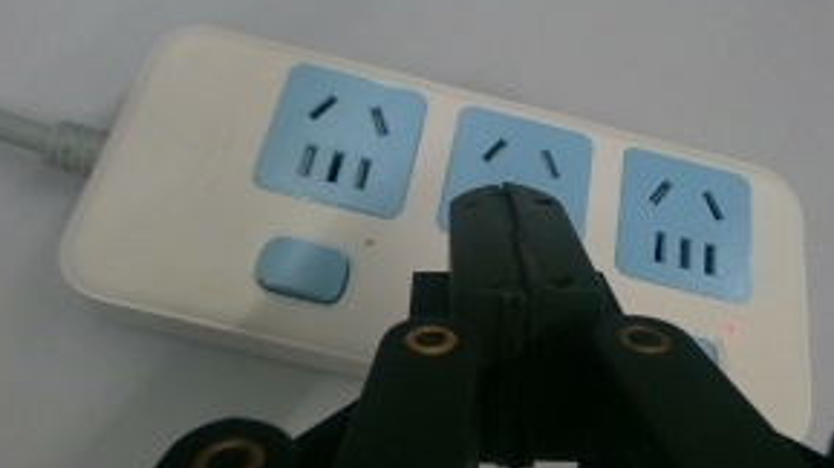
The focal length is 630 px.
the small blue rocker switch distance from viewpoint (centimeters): 13.2
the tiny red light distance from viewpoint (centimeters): 14.3
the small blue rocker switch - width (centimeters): 1.1
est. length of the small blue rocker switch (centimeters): 1.9
